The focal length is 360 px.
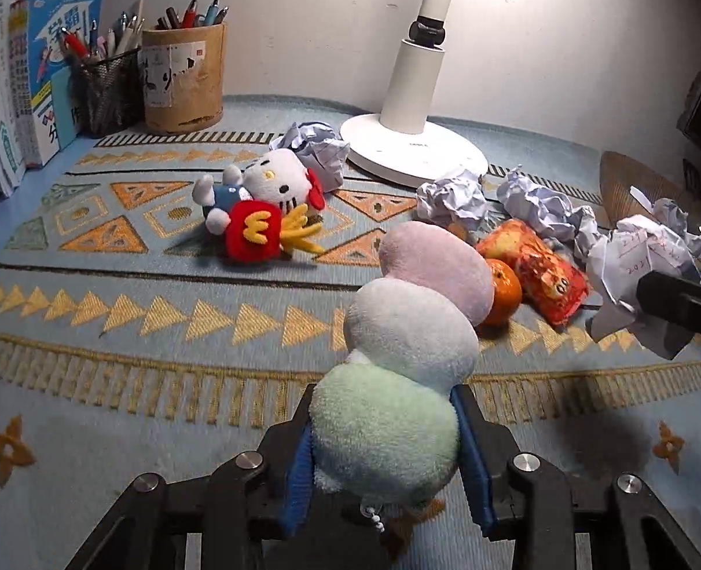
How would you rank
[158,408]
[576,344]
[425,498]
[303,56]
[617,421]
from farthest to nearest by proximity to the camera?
[303,56] → [576,344] → [617,421] → [158,408] → [425,498]

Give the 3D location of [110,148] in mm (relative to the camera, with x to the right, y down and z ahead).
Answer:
(-268, -152, 307)

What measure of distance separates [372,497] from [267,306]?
127mm

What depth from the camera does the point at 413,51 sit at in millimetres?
289

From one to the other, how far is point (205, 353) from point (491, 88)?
0.434 meters

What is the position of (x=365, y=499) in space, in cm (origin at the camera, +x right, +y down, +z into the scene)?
(0.3, 6.1, 8.9)

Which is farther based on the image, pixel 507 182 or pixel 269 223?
pixel 507 182

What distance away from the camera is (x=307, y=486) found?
82 mm

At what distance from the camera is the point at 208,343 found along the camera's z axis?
17.1 centimetres

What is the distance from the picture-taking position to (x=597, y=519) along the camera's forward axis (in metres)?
0.053

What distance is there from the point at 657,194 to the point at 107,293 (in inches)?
24.81

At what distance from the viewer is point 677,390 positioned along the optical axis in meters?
0.183

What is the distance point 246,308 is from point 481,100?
1.287 feet

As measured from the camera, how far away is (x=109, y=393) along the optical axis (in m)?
0.141

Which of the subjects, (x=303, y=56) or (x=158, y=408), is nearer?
(x=158, y=408)

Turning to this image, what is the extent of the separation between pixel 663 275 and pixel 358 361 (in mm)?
121

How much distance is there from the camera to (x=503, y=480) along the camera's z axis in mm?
66

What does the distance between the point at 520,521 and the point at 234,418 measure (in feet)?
0.415

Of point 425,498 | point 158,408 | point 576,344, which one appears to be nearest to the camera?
point 425,498

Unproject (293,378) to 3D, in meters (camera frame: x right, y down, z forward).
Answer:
(-0.028, 0.044, 0.165)

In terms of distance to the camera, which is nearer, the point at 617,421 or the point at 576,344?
the point at 617,421

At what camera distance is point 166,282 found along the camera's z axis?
194mm

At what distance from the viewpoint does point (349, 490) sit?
9.0cm
